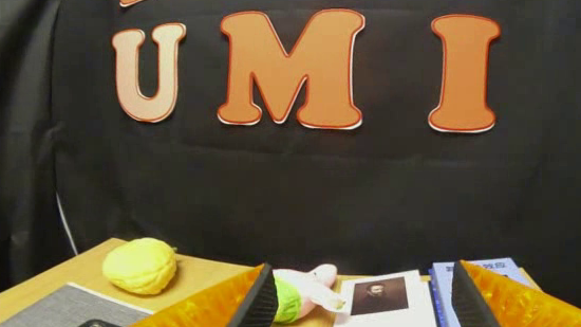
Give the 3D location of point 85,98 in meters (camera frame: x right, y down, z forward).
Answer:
(-0.735, -0.223, 1.042)

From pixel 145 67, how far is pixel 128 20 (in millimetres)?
205

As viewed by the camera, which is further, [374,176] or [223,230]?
[223,230]

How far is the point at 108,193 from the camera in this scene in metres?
1.096

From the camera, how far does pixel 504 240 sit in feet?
2.457

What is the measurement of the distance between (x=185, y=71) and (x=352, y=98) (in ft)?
1.536

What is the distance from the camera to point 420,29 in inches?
27.29

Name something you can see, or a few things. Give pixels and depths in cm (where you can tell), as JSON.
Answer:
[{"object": "yellow plush ball", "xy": [142, 264], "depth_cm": 67.1}, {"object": "grey notebook", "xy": [50, 323]}]

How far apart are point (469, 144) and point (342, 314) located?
512mm

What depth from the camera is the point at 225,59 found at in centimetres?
85.2

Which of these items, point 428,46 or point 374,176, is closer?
point 428,46

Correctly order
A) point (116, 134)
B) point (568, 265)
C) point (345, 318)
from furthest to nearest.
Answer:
point (116, 134) → point (568, 265) → point (345, 318)

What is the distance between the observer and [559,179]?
66.8cm

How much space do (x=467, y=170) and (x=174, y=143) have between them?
0.777 metres

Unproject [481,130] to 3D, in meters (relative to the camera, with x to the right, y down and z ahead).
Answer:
(0.435, -0.080, 0.706)

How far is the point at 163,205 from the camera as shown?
1014mm

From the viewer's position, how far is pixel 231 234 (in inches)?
37.62

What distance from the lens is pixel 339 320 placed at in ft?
1.779
